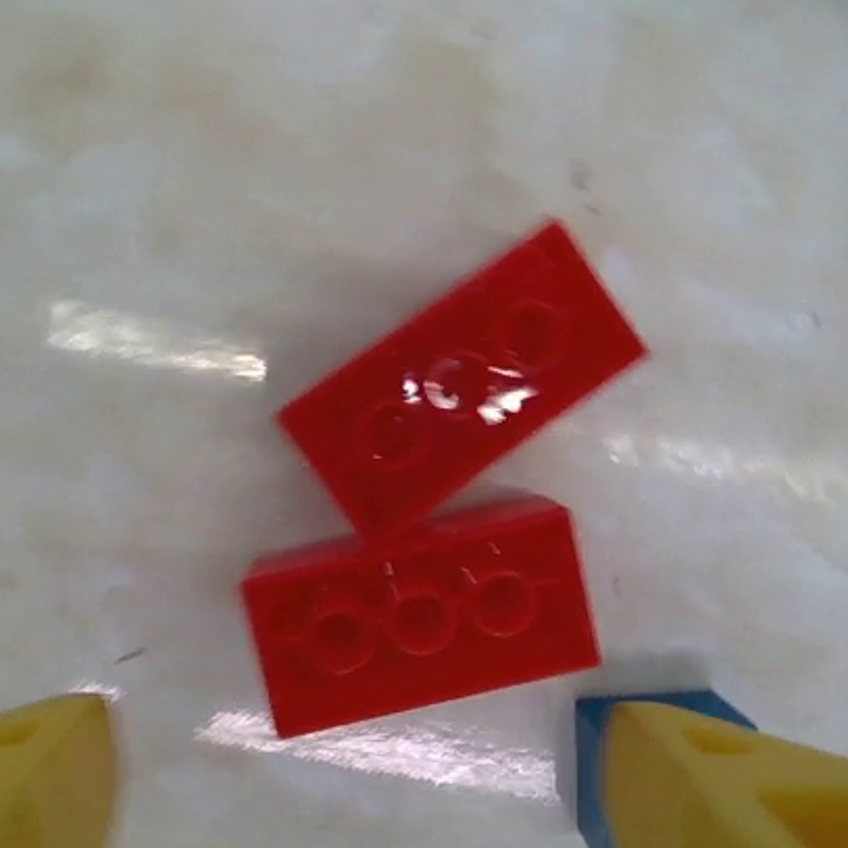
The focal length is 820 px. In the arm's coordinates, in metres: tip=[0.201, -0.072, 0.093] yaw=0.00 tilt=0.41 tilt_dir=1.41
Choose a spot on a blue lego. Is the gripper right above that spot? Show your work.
Blue lego: at (592, 709)
Going straight down, the gripper lands at: (339, 606)
Offset right in the picture ≈ 0.056 m
Offset up in the picture ≈ -0.028 m
Picture right, in the arm's axes = (cos(yaw), sin(yaw)) = (cos(0.00), sin(0.00)) = (1.000, 0.000)
Picture up, in the arm's axes = (-sin(yaw), cos(yaw)) = (0.000, 1.000)
Move = offset right * picture right + offset up * picture up = 0.056 * (1.000, 0.000) + (-0.028) * (0.000, 1.000) = (0.056, -0.028) m
Goal = tip + move = (0.201, -0.072) + (0.056, -0.028) = (0.257, -0.100) m
Length of the move = sqrt(0.056^2 + (-0.028)^2) = 0.063 m
Lined up (within 0.02 m)? 0.063 >= 0.02, so no
